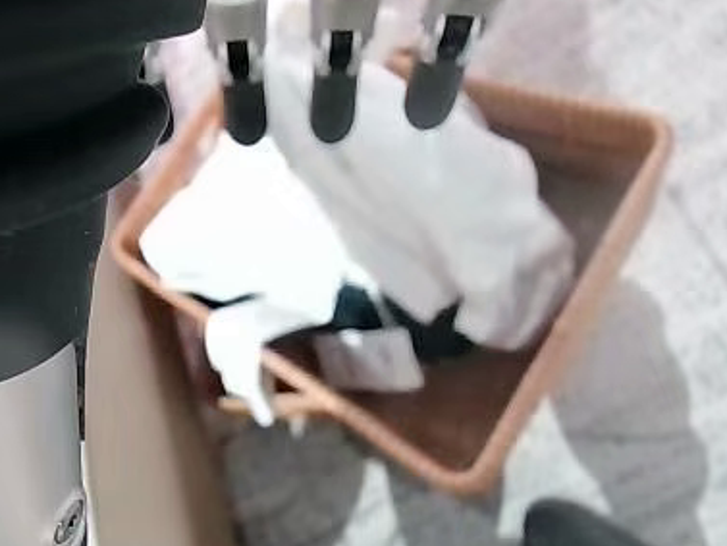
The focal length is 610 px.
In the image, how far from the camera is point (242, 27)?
0.455 feet

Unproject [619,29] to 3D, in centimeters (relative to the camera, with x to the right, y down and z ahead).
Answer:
(29.1, -28.4, 79.7)

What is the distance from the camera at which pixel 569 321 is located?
17.89 inches

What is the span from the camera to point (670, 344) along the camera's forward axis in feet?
2.150

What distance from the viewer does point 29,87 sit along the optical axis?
5.1 centimetres

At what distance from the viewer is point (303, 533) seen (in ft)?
2.155

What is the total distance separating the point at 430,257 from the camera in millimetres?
484

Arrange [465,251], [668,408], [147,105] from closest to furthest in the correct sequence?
[147,105] < [465,251] < [668,408]

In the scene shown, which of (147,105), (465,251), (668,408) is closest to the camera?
(147,105)

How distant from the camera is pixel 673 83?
75.7 cm

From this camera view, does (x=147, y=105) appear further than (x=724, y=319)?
No

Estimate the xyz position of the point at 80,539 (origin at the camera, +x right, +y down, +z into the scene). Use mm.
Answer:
(-32, 31, 65)

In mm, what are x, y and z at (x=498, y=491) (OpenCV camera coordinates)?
(130, 216, 638)

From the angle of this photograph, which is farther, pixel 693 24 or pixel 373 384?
pixel 693 24

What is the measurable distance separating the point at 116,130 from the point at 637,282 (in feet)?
2.250

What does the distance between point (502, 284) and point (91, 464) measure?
358mm

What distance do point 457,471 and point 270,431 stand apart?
34.2 cm

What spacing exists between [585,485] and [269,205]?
0.405 meters

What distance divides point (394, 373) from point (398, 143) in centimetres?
18.6

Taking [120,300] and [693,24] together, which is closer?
[120,300]

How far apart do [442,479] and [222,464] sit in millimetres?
374

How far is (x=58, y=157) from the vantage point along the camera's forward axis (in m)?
0.057

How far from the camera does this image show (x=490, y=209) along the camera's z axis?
0.476 meters
